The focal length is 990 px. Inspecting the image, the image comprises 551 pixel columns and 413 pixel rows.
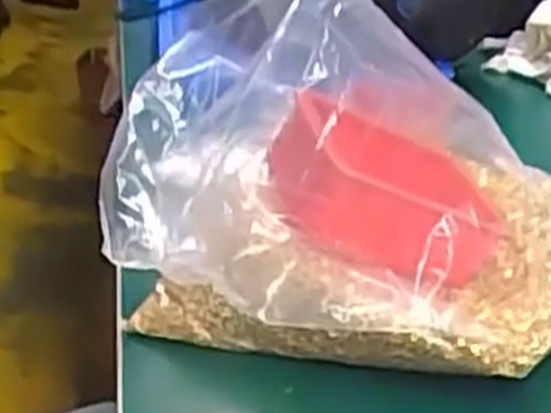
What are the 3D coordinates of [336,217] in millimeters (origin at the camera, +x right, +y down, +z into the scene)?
(34, 6, 563)

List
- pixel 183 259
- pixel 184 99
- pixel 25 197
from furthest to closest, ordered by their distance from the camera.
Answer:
pixel 25 197
pixel 184 99
pixel 183 259

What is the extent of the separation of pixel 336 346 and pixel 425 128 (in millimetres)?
198

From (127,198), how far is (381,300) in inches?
6.81

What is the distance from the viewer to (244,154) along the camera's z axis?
0.685m

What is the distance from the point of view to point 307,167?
52.8cm

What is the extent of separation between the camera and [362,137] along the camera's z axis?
0.647m

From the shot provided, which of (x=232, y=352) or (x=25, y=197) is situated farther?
(x=25, y=197)

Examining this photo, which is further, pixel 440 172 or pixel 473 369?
pixel 440 172

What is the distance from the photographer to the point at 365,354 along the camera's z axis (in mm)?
571

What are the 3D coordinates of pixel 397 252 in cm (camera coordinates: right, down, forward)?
(7.3, 2.7, 59.0)

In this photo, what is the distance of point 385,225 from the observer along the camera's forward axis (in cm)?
58.0

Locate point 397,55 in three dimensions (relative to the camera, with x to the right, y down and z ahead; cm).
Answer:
(7.9, -9.7, 64.1)

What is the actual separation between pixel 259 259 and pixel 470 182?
0.203m

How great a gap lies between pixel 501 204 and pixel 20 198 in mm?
2242

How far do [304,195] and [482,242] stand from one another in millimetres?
150

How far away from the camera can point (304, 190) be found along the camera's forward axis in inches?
20.98

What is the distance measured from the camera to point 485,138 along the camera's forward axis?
70.7 cm

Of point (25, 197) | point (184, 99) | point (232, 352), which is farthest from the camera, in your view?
point (25, 197)

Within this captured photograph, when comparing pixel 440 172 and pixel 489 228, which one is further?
pixel 440 172

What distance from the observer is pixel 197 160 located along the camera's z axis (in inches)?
27.90

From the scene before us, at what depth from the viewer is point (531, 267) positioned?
0.628 m

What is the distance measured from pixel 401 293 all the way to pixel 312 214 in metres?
0.067
